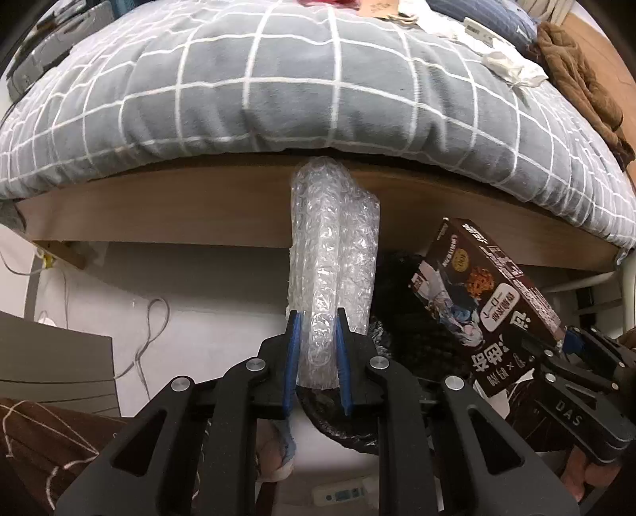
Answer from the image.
For the spot at pixel (189,109) versus the spot at pixel (247,291), closer to the camera is the spot at pixel (189,109).
Looking through the camera, the spot at pixel (187,322) is about 0.523 m away.
The spot at pixel (234,309) is at a depth of 0.544 m.
Between the spot at pixel (197,337) and the spot at pixel (449,335), the one that lies farther from the camera is the spot at pixel (197,337).
Measured from the camera, the spot at pixel (262,365) is 0.075 m away.
distance from the spot at pixel (197,337) to the spot at pixel (247,291) is roughly 0.170 m
